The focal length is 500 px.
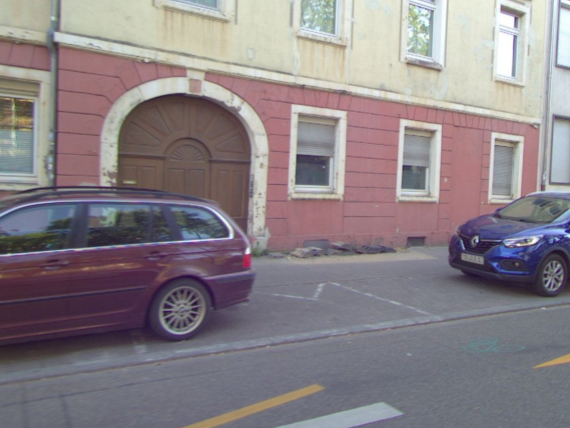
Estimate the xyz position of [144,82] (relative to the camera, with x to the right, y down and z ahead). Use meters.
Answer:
(-2.46, -2.22, 8.85)

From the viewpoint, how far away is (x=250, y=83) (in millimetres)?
9812

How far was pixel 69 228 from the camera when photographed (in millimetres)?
4626

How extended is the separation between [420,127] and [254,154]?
4.83m

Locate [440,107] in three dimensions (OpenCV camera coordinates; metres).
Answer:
(3.99, -2.61, 12.49)

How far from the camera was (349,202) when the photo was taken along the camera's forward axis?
37.0 ft

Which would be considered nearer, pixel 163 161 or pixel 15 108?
pixel 163 161

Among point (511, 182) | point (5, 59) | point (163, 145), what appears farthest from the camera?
point (511, 182)

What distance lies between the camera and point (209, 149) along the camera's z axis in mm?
9803

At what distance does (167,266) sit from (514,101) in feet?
40.6

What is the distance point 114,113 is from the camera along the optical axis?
28.5 feet

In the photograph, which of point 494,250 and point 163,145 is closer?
point 494,250

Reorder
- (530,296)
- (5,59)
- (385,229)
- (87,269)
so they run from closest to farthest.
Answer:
(87,269), (530,296), (5,59), (385,229)

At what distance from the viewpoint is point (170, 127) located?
30.7 feet

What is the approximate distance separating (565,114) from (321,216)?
948cm

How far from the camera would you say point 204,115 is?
31.8ft

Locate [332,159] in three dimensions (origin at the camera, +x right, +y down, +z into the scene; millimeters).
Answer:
(1075, -1187, 11147)

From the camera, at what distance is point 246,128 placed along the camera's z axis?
395 inches

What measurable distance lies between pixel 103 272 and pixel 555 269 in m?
6.80

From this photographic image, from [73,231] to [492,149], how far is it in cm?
1222

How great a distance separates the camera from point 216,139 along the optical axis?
9.87 m

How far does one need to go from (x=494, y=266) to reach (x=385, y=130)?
4.81 metres

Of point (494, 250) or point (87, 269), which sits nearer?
point (87, 269)
